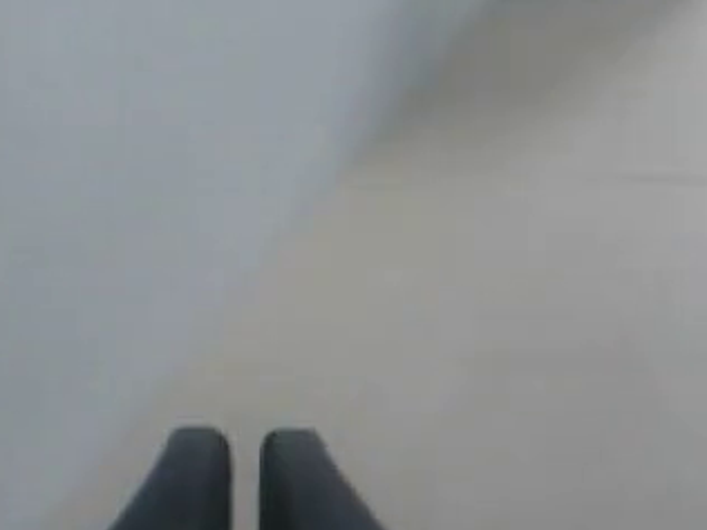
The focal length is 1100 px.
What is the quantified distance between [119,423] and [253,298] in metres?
0.191

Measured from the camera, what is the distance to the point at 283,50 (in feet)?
2.972

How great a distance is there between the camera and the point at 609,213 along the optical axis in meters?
0.886

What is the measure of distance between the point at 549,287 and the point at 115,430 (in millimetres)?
330

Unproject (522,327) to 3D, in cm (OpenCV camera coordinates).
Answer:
(11.8, 4.4, 78.8)

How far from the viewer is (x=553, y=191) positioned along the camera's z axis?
930 millimetres

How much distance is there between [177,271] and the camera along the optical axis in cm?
79.2

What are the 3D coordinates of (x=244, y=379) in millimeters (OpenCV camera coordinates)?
(-80, 84, 807)

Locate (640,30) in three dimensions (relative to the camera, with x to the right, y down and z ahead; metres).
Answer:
(0.289, -0.239, 1.151)

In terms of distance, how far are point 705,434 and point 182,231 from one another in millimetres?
374

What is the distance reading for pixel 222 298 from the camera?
85.3 cm

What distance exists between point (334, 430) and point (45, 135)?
271 millimetres

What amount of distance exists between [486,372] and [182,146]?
0.268m

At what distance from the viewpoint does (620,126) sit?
0.998 m

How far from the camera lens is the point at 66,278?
2.240 feet

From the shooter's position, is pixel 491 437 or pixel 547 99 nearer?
pixel 491 437

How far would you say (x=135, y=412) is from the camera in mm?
761

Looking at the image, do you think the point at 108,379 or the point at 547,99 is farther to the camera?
the point at 547,99

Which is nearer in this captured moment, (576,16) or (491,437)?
(491,437)

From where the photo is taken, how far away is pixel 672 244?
0.831 metres

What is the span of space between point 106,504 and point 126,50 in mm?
302
